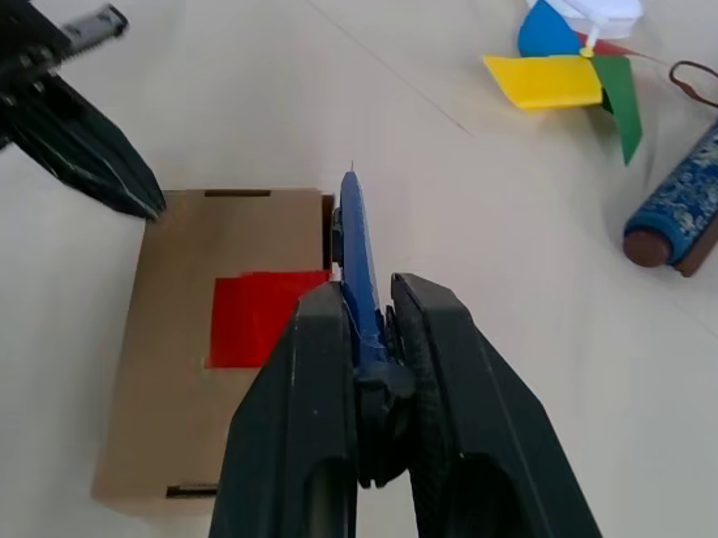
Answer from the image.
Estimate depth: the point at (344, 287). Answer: 96 mm
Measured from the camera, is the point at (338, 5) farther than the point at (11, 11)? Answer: yes
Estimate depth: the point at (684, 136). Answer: 390 mm
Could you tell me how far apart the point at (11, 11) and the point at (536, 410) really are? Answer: 226 mm
